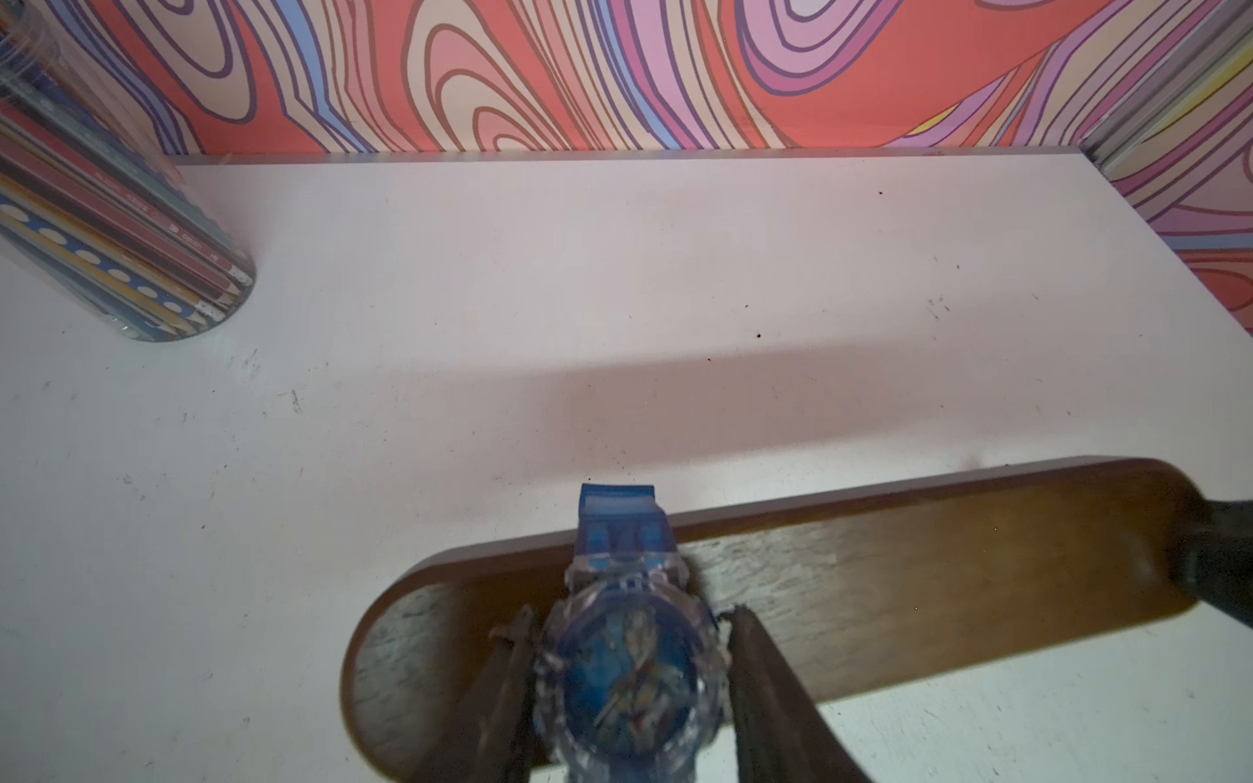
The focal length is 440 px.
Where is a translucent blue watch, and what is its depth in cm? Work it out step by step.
Position in the image: (633, 661)
Endpoints: (543, 632), (718, 638)
Apparent size = √((718 - 543)² + (638 - 632)²) = 175 px
Real size ≈ 3.3 cm
Depth = focal length · real size / apparent size = 440 · 3.3 / 175 = 8.3 cm
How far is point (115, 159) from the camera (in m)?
0.216
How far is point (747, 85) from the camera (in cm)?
42.2
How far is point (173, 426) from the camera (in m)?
0.258
